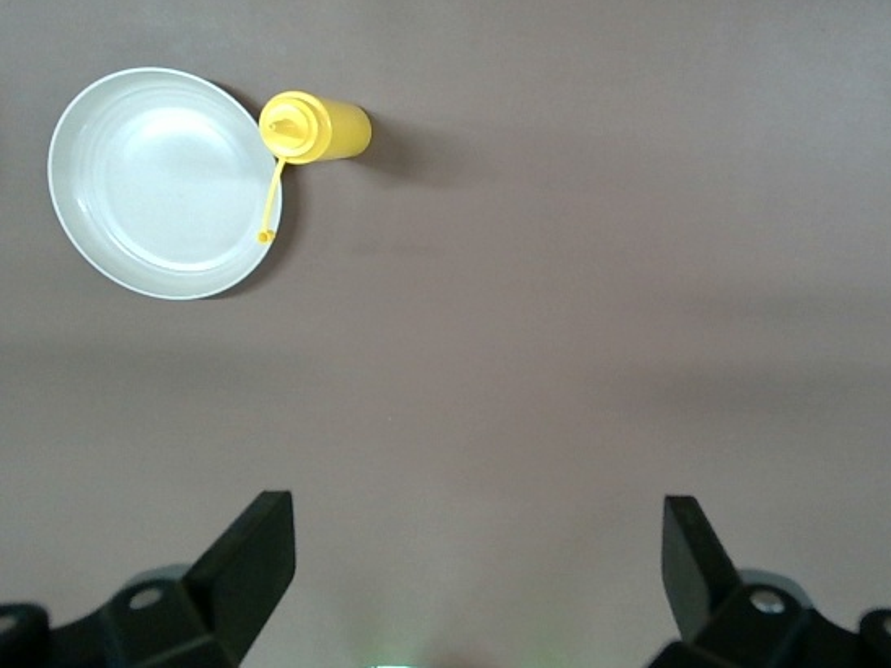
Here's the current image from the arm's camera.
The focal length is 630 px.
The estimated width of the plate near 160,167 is 7.2 inches.
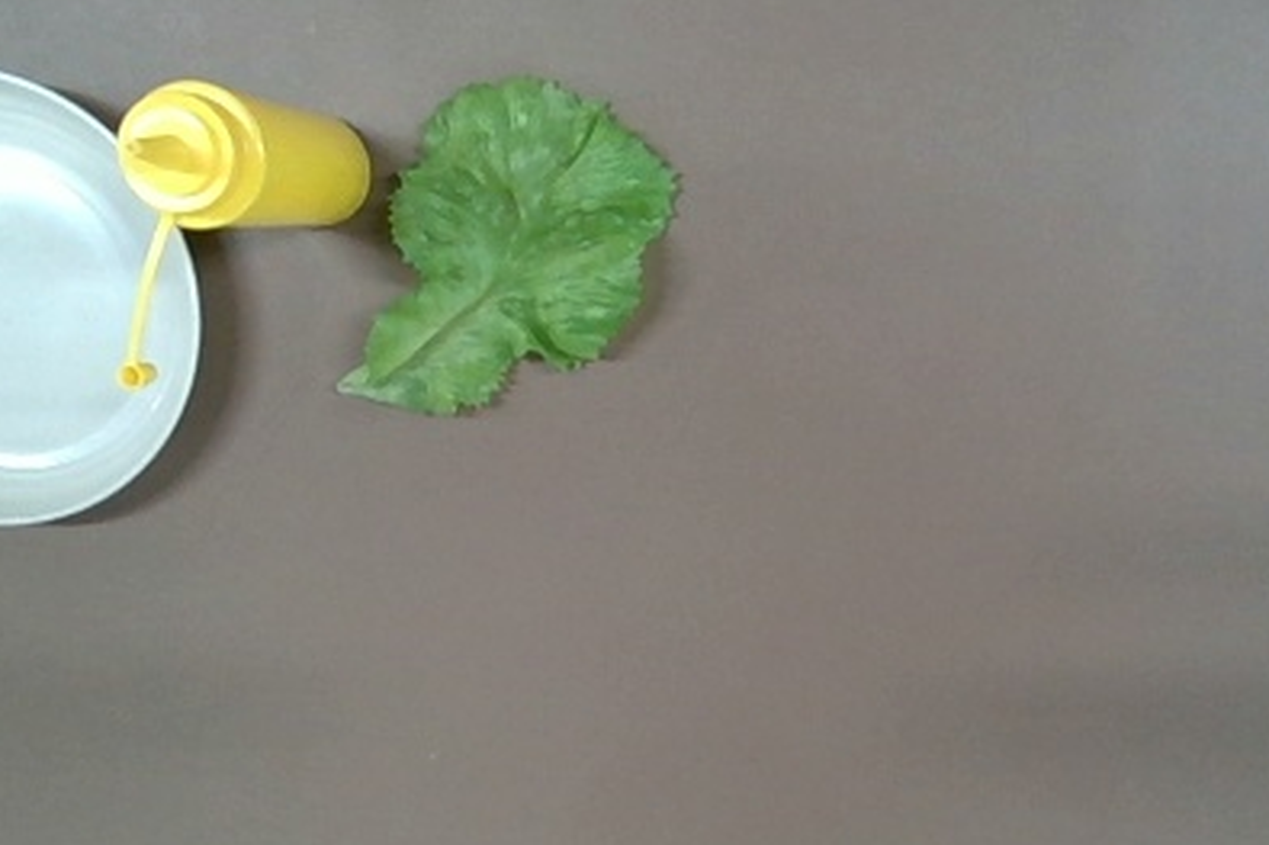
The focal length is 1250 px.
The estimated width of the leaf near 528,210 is 4.4 inches.
